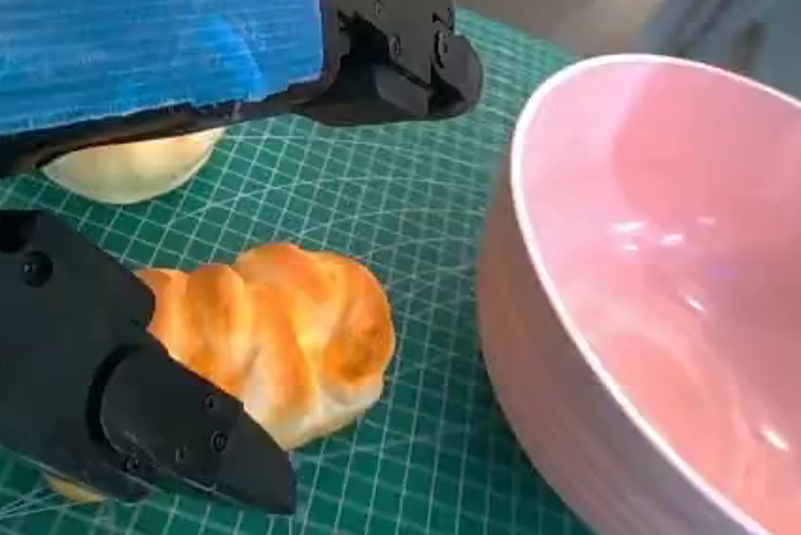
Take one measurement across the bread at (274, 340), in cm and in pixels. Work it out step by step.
Physical size ≈ 6.3 cm
Opposite edges: (255, 247), (296, 448)
Size in the image = √((296 - 255)² + (448 - 247)²) = 205 px
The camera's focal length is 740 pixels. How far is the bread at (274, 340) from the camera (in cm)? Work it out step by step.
Depth = focal length × physical size / size in the image = 740 × 6.3 / 205 = 22.7 cm
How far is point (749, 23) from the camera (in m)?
0.877
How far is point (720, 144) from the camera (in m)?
0.279
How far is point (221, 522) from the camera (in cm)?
21.7
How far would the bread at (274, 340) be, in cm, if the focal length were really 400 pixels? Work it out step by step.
Depth = focal length × physical size / size in the image = 400 × 6.3 / 205 = 12.3 cm
